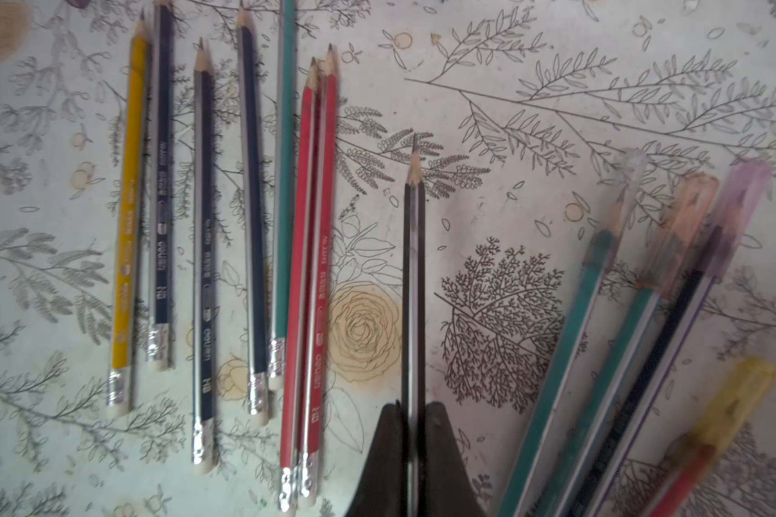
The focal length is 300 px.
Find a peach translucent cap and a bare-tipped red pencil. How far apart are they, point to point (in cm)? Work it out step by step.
Peach translucent cap: pixel (669, 252), depth ≈ 11.3 cm
Bare-tipped red pencil: pixel (322, 200), depth ≈ 13.0 cm
Offset in the image plane ≈ 13.6 cm
Depth offset = 13.0 − 11.3 = 1.7 cm
Straight-line distance = √(offset in the image plane² + depth offset²) = √(13.6² + 1.7²) = 13.7 cm
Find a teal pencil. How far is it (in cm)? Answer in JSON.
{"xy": [283, 222], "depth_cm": 13.1}
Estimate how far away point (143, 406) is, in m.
0.13
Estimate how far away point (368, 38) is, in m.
0.15
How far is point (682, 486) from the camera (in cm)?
10.5
